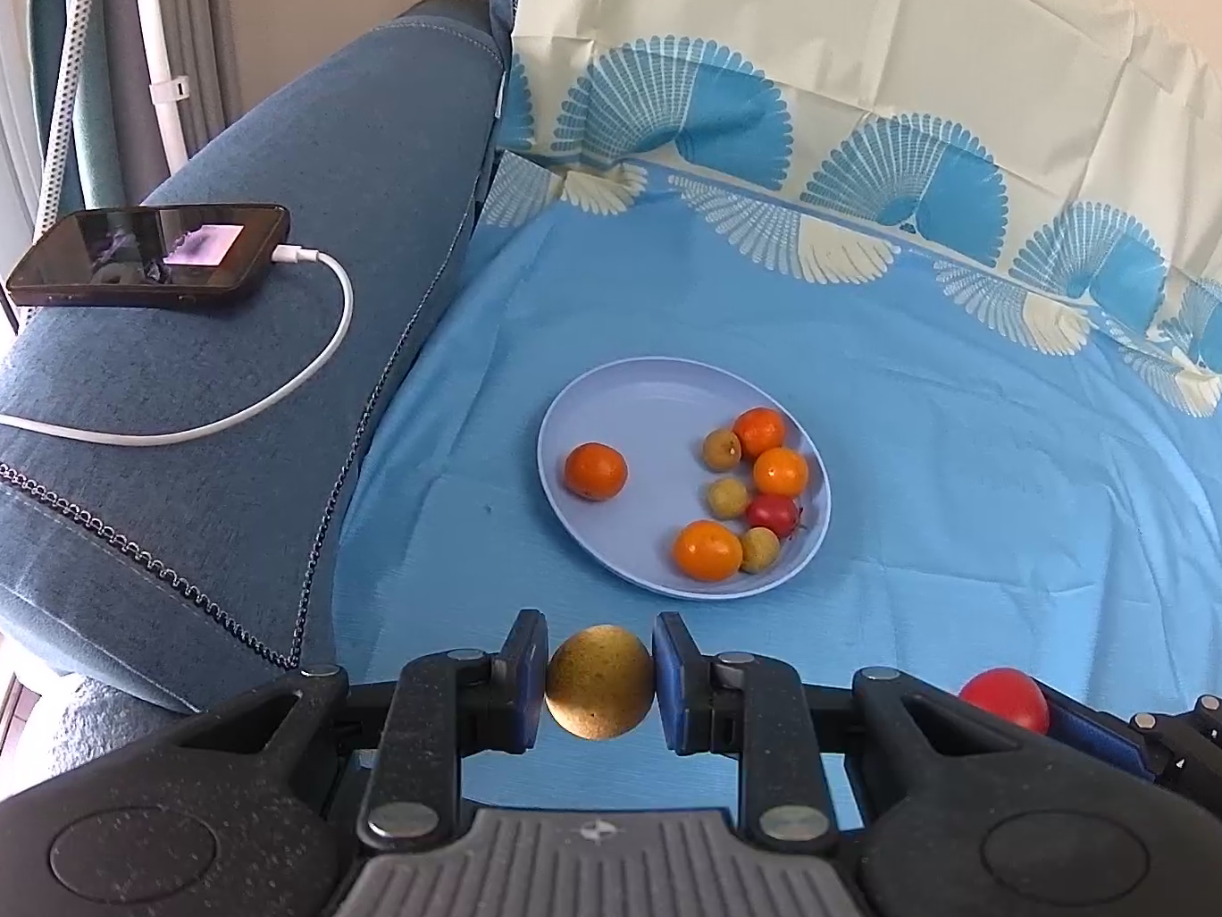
If every pixel's x were replaced by width minus x, which side would the black phone land on, left or right? -> Right
To spot the black phone near the beginning of an edge-to-edge sweep of the photo, should the sweep begin at the right or left edge? -> Left
